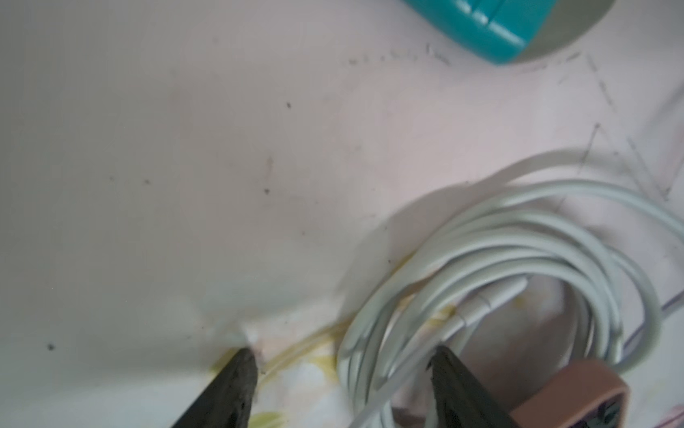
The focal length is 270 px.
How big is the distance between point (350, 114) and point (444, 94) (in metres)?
0.03

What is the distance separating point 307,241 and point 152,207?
0.144 feet

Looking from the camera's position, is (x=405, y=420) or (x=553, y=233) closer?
(x=553, y=233)

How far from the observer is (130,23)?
61 millimetres

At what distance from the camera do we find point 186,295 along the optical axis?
8.6 cm

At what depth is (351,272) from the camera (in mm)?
95

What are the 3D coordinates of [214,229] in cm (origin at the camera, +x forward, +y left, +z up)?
(8.1, 3.7, -0.4)

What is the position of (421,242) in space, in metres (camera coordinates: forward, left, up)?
(0.096, -0.028, -0.009)

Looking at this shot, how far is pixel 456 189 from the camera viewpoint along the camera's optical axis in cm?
9.2

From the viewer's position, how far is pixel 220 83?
6.8 centimetres

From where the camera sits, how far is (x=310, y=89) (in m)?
0.07

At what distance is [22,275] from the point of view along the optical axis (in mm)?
74

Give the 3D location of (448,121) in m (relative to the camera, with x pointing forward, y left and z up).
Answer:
(0.083, -0.033, 0.027)

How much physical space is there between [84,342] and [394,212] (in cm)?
10.3

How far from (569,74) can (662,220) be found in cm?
7.5

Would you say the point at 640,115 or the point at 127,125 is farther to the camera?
the point at 640,115

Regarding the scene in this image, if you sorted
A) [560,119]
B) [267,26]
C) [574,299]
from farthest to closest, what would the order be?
[574,299], [560,119], [267,26]

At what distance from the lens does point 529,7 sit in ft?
0.21

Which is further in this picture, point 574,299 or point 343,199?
point 574,299

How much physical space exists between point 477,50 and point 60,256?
12.2 centimetres

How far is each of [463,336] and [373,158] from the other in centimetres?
7.4

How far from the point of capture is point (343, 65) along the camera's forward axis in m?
0.07

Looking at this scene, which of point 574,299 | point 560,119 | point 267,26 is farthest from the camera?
point 574,299
